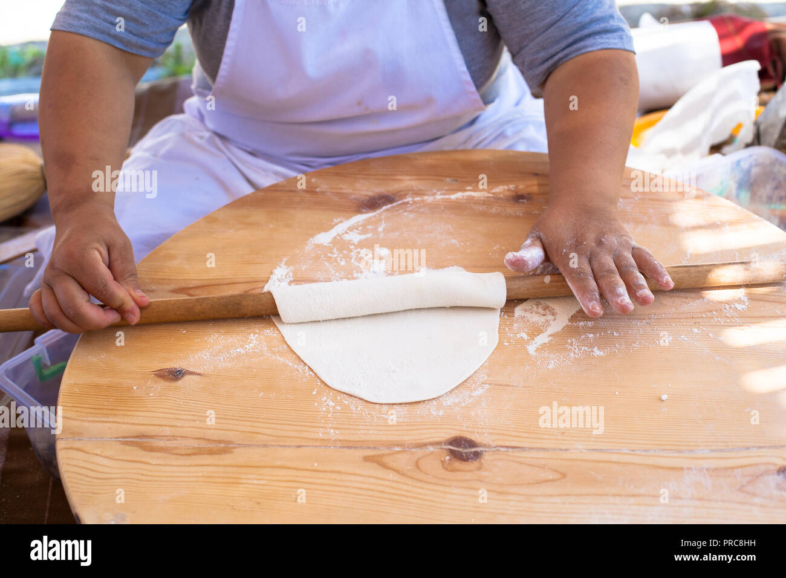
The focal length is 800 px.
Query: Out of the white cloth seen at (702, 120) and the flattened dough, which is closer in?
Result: the flattened dough
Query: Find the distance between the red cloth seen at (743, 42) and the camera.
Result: 132.9 centimetres
